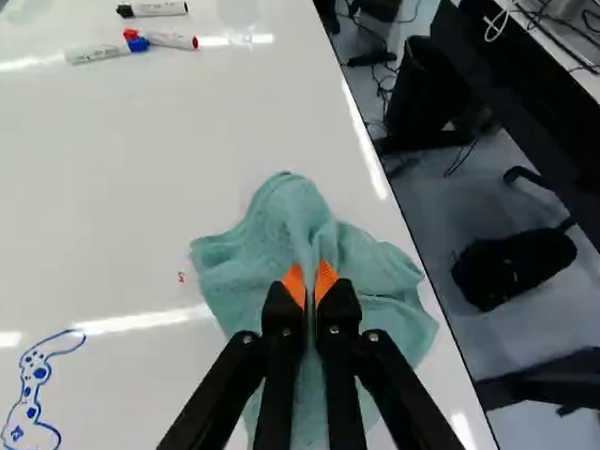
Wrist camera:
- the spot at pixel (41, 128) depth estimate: 0.323 meters
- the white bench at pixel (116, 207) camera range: 0.274 meters
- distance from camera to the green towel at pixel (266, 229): 0.227 meters
